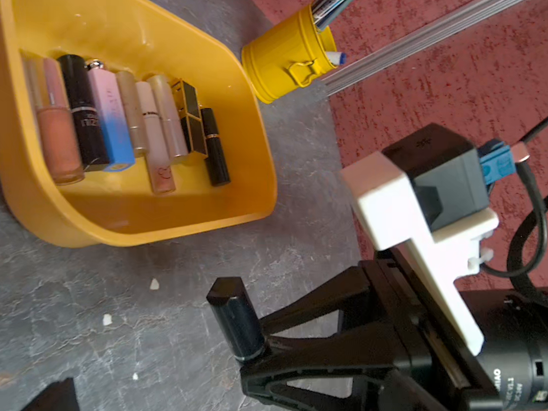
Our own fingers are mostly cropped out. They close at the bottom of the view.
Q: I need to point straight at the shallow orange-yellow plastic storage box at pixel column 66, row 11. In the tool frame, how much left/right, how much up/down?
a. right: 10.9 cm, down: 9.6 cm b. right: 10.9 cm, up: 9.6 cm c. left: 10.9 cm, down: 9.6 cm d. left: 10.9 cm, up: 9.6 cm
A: d.
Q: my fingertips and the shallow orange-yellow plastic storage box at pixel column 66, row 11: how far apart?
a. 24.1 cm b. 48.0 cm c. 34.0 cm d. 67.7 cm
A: a.
